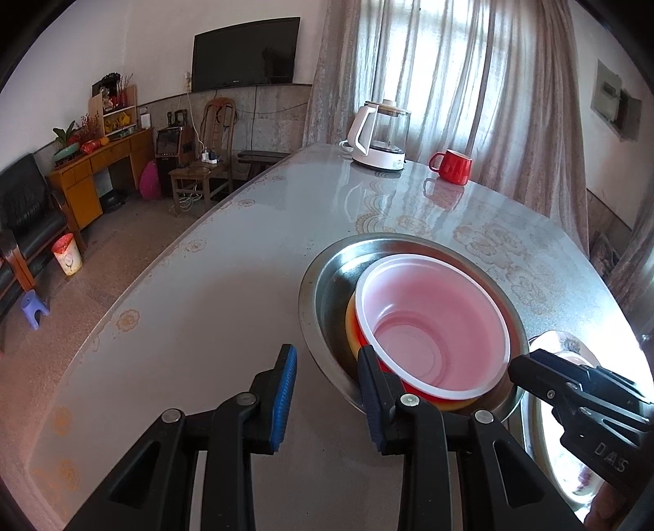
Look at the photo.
At what distance from the camera does the point at x=190, y=133 appear?
=> ~1.721 m
At what distance from the camera does the point at x=365, y=295 appear?
=> ~0.157 m
At what distance from the camera does the point at x=523, y=277 appear?
=> ~0.301 m
At what distance from the camera does the point at x=285, y=195 appear?
=> ~0.378 m
At what distance from the camera does the point at x=520, y=215 appear?
=> ~0.527 m
At what distance from the camera does the point at x=177, y=206 appear?
=> ~1.759 m
the camera and the point at x=367, y=369 more than 0.051 m apart?
=> yep
